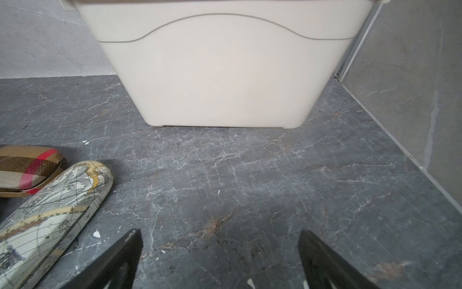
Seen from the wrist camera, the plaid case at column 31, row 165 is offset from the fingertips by 0.22 metres left.
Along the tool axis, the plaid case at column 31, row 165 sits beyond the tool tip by 0.09 metres.
